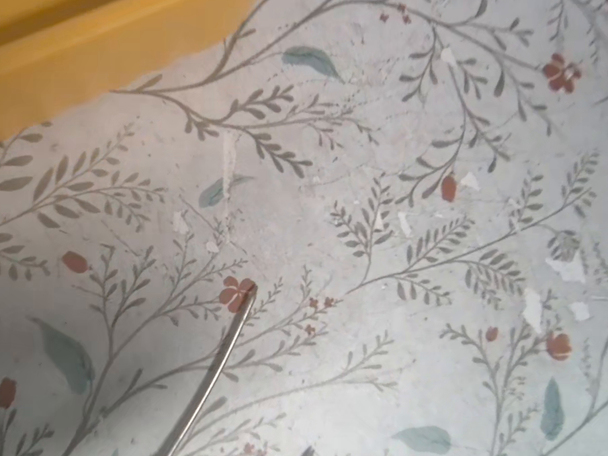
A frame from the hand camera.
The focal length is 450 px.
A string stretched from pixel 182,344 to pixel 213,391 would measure 2.0 centimetres.
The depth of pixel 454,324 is 20.3 centimetres.
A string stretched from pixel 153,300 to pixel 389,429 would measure 10.4 centimetres.
